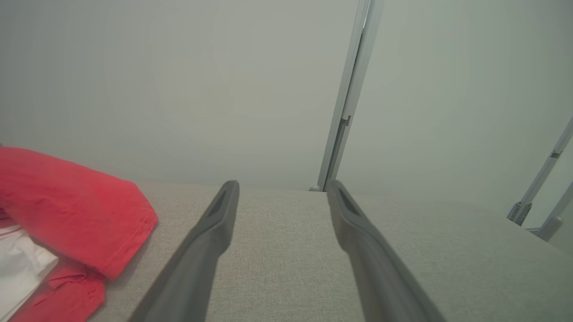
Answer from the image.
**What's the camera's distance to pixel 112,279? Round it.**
0.20 m

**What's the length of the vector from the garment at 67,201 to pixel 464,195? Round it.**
1.19 m

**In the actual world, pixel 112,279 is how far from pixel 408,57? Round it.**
0.83 m

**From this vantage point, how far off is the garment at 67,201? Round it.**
0.21 m

